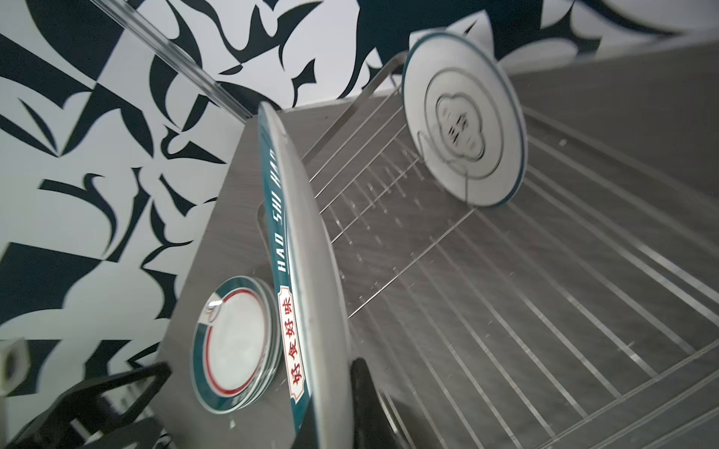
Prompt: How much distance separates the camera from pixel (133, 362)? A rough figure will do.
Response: about 25 inches

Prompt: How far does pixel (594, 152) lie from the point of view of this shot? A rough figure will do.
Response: about 11 inches

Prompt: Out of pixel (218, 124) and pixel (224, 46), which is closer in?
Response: pixel (224, 46)

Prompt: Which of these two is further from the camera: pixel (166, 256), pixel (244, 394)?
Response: pixel (166, 256)

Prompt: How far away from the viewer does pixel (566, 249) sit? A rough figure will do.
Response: about 10 inches

